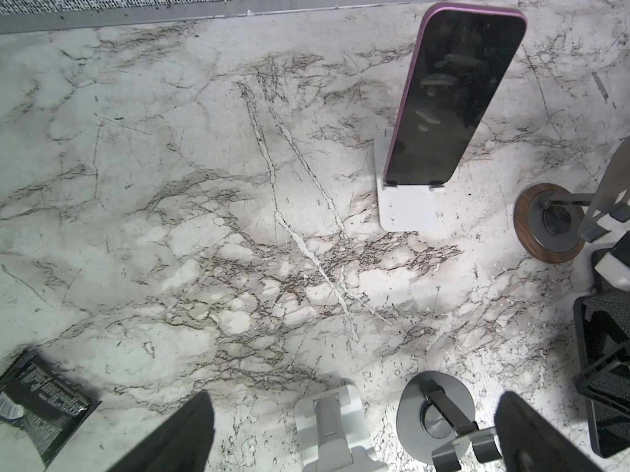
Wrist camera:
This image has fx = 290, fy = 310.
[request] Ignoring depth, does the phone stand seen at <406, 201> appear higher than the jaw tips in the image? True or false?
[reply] true
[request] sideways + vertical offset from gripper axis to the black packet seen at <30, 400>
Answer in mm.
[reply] 268 mm left / 130 mm down
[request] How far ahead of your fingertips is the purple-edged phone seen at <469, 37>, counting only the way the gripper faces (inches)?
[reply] around 6.5 in
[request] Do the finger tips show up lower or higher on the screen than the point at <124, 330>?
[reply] lower
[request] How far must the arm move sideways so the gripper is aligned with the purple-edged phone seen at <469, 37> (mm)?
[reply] 78 mm right
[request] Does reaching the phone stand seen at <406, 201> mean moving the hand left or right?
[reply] right
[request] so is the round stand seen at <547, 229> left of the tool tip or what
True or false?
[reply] false
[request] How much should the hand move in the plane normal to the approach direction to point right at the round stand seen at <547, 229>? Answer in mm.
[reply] 233 mm right / 52 mm down
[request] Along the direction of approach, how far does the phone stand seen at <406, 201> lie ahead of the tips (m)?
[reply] around 0.254 m
